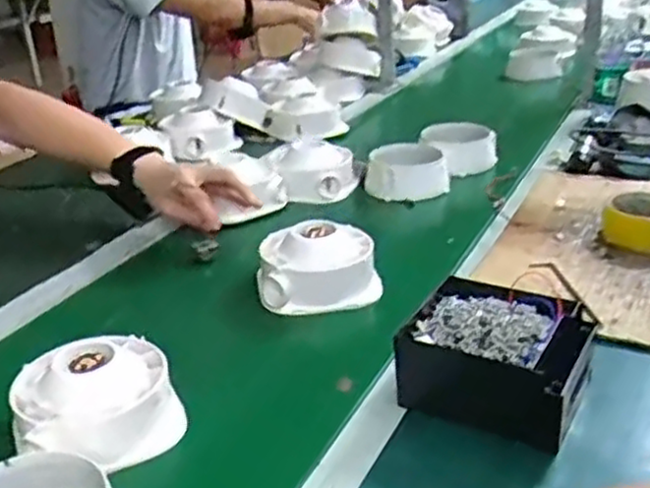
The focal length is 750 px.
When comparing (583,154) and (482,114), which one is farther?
(482,114)

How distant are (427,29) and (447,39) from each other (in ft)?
0.31

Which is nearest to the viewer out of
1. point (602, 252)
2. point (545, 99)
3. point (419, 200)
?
point (602, 252)

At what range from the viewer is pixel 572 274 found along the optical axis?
832mm

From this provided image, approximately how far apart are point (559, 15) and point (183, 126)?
1.50 m

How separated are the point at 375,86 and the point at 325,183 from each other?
2.232 ft

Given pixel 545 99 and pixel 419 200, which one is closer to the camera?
pixel 419 200

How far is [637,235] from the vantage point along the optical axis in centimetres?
87.8

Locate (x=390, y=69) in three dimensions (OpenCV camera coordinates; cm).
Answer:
(16.4, -43.6, 186.5)

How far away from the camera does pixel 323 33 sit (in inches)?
69.34

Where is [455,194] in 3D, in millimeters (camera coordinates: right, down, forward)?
(199, -76, 1139)

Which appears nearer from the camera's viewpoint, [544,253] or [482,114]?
[544,253]

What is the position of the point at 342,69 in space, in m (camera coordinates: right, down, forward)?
(0.040, -0.399, 1.708)

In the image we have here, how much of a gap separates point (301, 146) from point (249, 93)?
314 millimetres

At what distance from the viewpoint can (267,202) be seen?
114.7cm

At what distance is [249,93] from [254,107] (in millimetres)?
27

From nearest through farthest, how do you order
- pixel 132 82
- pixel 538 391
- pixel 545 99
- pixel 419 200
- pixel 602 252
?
pixel 538 391
pixel 602 252
pixel 419 200
pixel 545 99
pixel 132 82

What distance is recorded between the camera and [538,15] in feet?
8.02

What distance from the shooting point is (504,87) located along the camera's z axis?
74.16 inches

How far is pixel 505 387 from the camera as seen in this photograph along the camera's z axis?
58.8 cm

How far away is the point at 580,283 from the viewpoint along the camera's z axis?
81.2 centimetres

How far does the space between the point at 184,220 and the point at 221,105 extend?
19.30 inches

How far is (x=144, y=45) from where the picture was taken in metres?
1.96
